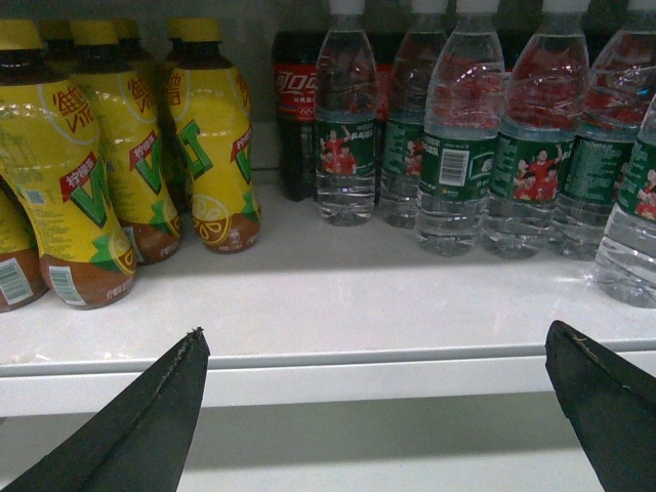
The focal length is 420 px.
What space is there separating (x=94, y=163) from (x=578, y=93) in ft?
1.223

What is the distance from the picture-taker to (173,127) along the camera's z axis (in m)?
0.383

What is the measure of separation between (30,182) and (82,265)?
0.069 meters

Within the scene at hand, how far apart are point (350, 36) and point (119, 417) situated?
388 millimetres

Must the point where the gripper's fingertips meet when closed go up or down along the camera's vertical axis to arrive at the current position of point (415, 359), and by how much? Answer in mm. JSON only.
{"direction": "down", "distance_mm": 50}

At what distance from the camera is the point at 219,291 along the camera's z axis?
14.02 inches

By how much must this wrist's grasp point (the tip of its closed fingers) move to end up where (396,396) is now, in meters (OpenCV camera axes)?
(0.033, 0.078, 0.199)

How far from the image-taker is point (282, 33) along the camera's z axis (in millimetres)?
434

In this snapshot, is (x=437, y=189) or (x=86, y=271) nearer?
(x=86, y=271)

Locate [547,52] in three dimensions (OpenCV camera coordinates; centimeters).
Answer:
(16.2, -16.0, 31.6)

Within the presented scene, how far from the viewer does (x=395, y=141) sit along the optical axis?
0.419 metres

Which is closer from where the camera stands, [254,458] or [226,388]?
[226,388]

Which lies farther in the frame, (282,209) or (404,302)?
(282,209)

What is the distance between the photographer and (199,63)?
0.326 m

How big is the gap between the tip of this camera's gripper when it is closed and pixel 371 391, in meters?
0.209

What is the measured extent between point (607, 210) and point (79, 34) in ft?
1.495

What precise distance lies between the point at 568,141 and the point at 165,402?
364mm

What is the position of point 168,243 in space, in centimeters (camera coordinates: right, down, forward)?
(-16.3, -1.5, 39.3)

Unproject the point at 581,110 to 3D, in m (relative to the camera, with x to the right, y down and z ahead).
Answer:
(0.199, -0.122, 0.335)

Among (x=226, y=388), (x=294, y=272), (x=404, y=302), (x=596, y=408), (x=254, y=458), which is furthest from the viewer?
(x=254, y=458)

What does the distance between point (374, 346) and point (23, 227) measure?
0.951 feet

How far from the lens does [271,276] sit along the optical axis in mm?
378

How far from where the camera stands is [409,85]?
15.20 inches

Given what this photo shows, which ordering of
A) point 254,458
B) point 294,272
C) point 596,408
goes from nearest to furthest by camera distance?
point 596,408 < point 294,272 < point 254,458

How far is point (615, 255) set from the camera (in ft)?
1.092

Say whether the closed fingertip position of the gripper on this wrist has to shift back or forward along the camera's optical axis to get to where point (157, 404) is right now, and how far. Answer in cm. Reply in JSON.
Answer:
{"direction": "back", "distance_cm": 2.6}

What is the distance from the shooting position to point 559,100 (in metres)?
0.324
